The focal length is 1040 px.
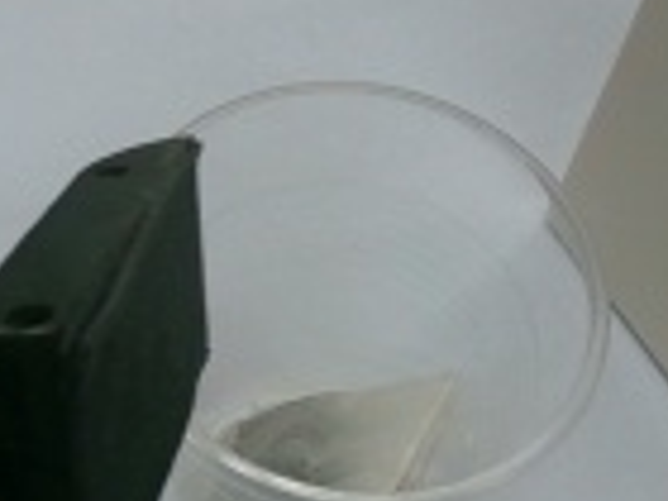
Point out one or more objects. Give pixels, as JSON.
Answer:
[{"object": "small tea-bag-like sachet", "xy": [345, 431]}, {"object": "clear plastic cup", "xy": [393, 331]}]

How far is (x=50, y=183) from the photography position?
26.5 cm

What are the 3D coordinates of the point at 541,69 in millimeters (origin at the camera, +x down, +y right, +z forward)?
(-56, 64, 311)

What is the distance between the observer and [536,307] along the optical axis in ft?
0.54

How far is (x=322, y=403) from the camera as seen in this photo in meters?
0.21

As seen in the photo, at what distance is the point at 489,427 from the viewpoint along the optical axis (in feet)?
0.56

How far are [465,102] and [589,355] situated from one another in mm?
162

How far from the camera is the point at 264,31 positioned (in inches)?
12.04

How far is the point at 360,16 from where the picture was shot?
31.5cm

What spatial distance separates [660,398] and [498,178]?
10.5cm

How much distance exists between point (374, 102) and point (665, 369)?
4.76 inches

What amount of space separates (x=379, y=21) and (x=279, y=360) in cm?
14.5

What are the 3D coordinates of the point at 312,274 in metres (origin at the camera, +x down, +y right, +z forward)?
(0.004, -0.003, 0.193)

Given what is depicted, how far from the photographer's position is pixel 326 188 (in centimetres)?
18.0

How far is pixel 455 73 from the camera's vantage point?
1.000ft
